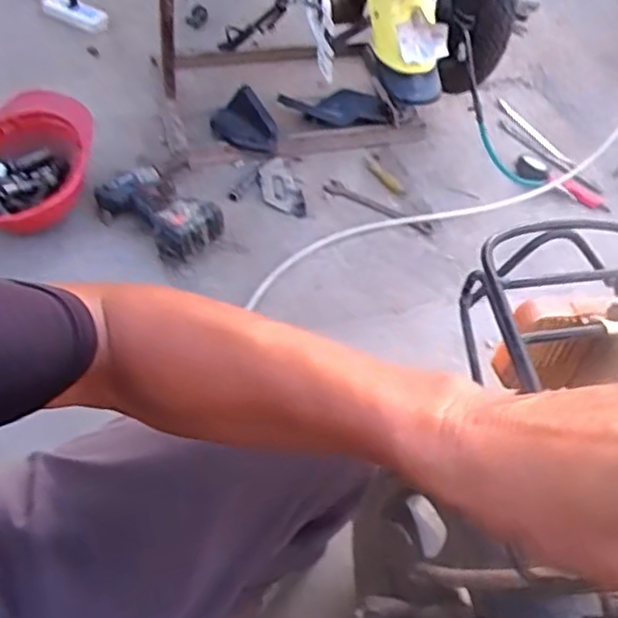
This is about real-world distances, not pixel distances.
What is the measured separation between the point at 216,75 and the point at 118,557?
4.509 feet

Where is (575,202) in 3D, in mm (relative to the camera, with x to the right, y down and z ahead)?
(554, -222, 1437)

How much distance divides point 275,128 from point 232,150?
119 millimetres

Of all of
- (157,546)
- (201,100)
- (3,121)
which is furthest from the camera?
(201,100)

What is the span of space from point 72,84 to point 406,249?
0.883m

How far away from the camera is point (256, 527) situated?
21.06 inches

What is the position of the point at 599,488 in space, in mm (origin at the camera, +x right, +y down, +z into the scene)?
(109, 67, 261)

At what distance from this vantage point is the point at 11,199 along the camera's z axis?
1266 mm

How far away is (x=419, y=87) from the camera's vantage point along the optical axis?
1110mm

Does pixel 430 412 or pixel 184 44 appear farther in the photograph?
pixel 184 44

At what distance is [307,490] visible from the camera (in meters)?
0.509

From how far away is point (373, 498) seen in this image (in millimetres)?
789

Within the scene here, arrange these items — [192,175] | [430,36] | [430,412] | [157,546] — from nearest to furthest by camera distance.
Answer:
[430,412] < [157,546] < [430,36] < [192,175]

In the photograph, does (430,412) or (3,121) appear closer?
(430,412)

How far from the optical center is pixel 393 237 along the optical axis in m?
1.404

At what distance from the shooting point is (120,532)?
0.514m

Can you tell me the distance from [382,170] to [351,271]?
0.265 m

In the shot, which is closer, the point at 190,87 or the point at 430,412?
the point at 430,412

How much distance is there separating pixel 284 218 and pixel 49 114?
1.612 ft

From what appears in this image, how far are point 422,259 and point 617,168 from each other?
0.554 m

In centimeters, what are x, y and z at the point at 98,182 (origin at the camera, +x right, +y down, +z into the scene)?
(-42.0, -25.2, 137.0)

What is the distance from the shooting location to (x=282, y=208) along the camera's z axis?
55.32 inches

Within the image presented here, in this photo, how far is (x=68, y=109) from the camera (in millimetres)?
1319
